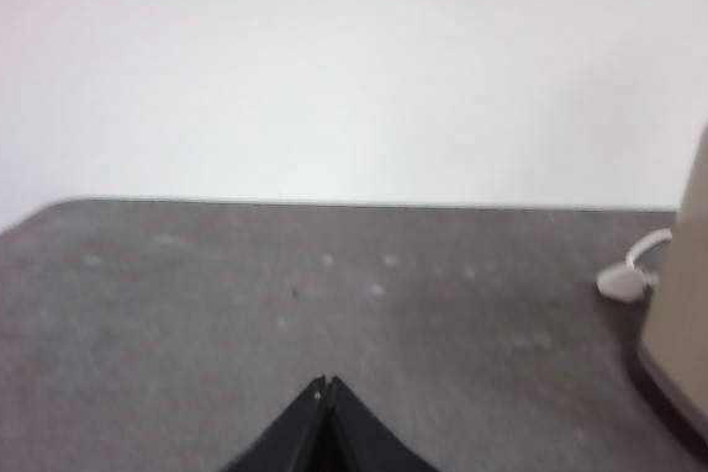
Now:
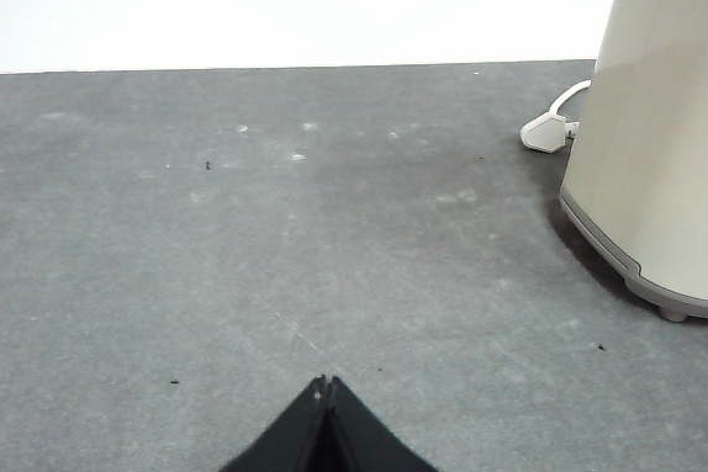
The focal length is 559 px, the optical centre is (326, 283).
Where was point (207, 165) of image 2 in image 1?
[294, 293]
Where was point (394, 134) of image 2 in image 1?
[470, 273]
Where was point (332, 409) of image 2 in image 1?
on the gripper
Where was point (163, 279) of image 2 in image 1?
[248, 399]
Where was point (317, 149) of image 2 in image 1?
[396, 283]
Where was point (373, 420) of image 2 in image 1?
on the gripper
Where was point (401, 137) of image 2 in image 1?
[477, 276]
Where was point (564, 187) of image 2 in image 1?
[642, 342]
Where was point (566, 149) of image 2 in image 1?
[645, 301]
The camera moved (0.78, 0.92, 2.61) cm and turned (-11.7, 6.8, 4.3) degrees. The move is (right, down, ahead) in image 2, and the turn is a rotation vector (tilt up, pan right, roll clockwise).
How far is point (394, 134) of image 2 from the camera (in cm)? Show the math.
Match in image 1: (470, 273)
Lens distortion: small
Corrected for the turn = (470, 273) rotated by (11.7, -6.8, -4.3) degrees = (398, 150)
Shift in y = 150 - 134 = 16 px
Pixels from centre = 150 - 283 = -133 px
Depth = (focal length * move down - pixels from centre * move ahead) / shift = (559 * 0.92 - (-133) * 2.61) / 16 = (514.28 - (-347.13)) / 16 = 861.41 / 16 = 53.8 cm
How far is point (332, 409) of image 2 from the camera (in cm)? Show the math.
Match in image 1: it moves with the camera, so can't triangulate
Estimated depth ~ 11.1 cm
